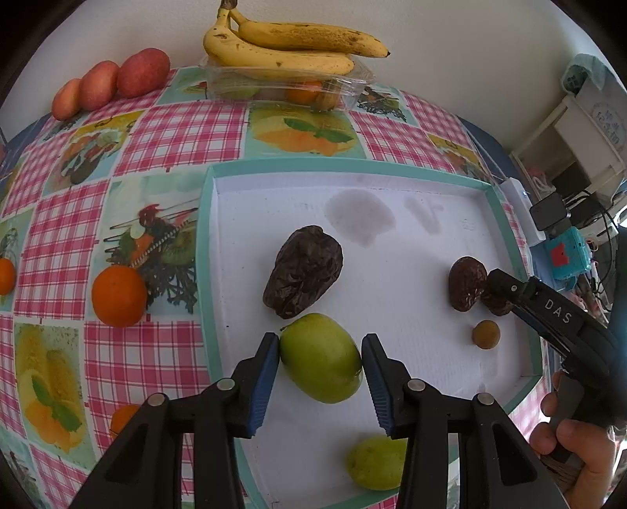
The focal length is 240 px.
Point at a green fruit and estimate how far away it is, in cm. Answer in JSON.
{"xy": [319, 358], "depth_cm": 10.1}
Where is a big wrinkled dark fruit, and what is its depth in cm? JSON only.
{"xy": [304, 270], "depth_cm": 12.5}
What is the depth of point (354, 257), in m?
0.165
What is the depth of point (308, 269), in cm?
12.5
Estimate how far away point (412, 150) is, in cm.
22.9
